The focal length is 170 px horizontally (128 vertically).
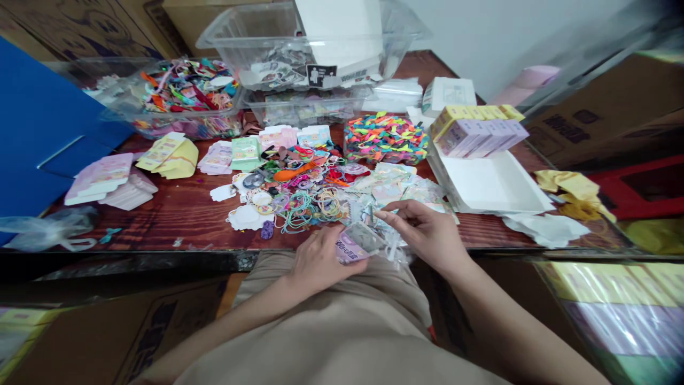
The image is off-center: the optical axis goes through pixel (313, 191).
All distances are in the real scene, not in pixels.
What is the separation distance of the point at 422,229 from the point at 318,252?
0.454ft

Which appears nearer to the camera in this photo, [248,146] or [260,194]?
[260,194]

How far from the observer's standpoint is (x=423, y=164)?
1.438 feet

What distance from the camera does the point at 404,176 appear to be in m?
0.393

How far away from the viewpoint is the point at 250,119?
1.744 feet

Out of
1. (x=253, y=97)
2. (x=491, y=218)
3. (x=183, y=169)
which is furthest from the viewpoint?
(x=253, y=97)

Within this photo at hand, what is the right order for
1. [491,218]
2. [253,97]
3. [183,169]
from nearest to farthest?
[491,218], [183,169], [253,97]

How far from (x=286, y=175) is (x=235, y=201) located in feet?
0.505

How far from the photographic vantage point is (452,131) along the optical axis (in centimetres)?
38.0

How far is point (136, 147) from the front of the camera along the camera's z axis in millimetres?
506

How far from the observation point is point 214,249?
0.340m

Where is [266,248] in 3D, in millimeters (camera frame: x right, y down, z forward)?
(-94, 151, 338)

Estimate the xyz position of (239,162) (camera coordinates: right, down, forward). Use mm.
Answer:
(-193, -100, 442)

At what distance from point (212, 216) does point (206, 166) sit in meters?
0.183

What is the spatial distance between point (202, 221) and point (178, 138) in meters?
0.281

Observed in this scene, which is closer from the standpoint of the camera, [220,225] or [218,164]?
[220,225]

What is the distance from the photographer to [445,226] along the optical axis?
0.621 ft

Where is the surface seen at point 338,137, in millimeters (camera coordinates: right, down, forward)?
(76, -216, 514)

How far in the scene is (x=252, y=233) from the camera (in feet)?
1.166

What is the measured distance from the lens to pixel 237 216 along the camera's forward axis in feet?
1.191

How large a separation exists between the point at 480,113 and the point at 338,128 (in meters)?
0.329

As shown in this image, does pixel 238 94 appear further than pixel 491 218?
Yes

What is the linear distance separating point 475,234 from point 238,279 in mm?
616
